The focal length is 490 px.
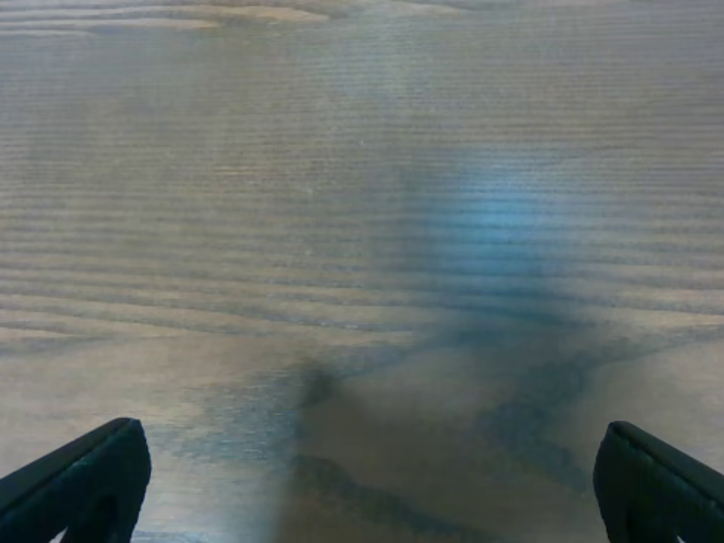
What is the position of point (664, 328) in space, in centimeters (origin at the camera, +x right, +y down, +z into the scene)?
(10.9, 2.0, 17.4)

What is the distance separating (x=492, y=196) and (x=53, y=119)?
218mm

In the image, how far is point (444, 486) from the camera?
158 millimetres

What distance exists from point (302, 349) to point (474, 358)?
0.063 m

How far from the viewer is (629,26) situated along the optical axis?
9.49 inches

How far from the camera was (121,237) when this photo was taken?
211mm

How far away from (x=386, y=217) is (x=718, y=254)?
12.9cm

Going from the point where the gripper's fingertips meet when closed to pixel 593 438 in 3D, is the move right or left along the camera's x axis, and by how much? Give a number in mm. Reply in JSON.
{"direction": "right", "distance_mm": 77}

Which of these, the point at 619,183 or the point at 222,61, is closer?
the point at 619,183

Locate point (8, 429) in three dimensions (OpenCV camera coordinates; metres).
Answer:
(-0.129, 0.058, 0.178)

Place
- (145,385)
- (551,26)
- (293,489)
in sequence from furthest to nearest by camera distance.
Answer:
(551,26) > (145,385) > (293,489)

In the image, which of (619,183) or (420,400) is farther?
(619,183)

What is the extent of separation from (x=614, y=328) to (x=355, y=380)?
0.096 meters

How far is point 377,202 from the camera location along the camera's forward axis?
0.207 meters

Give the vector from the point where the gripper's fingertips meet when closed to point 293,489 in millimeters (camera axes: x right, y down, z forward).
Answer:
(-23, 38, 66)

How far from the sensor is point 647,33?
0.781 ft

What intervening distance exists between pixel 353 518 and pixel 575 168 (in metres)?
0.163

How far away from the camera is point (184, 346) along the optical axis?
0.612 feet

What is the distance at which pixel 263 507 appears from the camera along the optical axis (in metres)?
0.160

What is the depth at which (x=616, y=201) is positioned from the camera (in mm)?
198

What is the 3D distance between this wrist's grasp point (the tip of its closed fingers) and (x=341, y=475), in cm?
7.5

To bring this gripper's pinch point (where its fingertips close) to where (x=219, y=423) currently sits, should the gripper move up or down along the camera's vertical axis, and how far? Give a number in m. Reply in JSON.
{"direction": "down", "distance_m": 0.020}

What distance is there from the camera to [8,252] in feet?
0.697

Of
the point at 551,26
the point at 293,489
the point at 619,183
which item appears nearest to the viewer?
the point at 293,489

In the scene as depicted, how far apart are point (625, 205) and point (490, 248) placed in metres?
0.059

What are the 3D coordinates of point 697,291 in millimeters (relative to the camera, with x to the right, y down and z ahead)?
(124, 8, 179)

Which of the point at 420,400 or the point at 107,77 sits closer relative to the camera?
the point at 420,400
